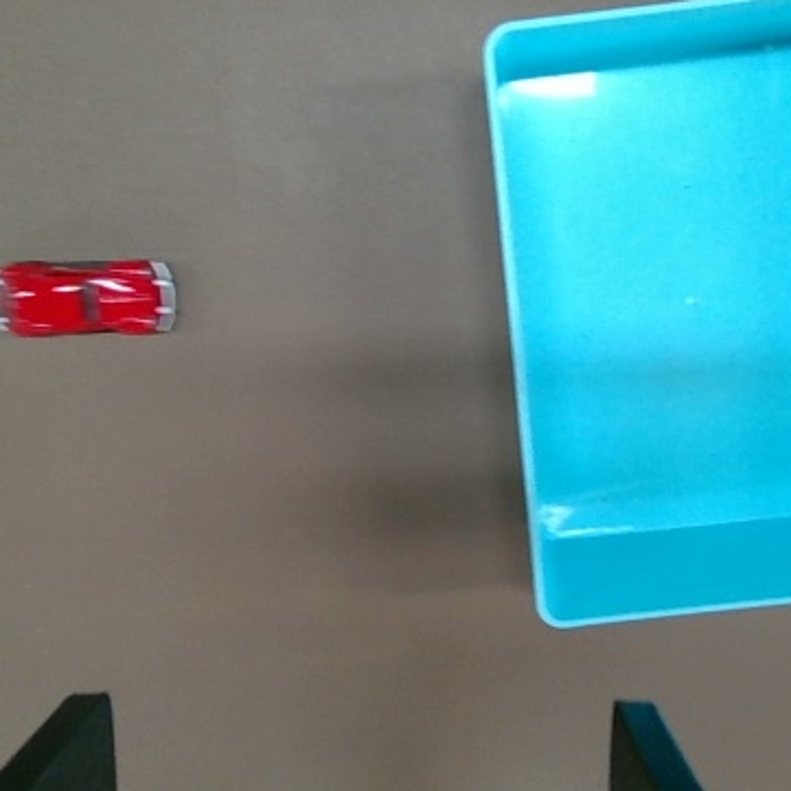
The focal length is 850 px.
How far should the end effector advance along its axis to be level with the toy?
0.347m
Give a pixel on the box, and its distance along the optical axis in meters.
(695, 279), 0.526m
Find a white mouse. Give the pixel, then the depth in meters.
no white mouse in this image
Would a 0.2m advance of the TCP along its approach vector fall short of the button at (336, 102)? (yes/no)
not found
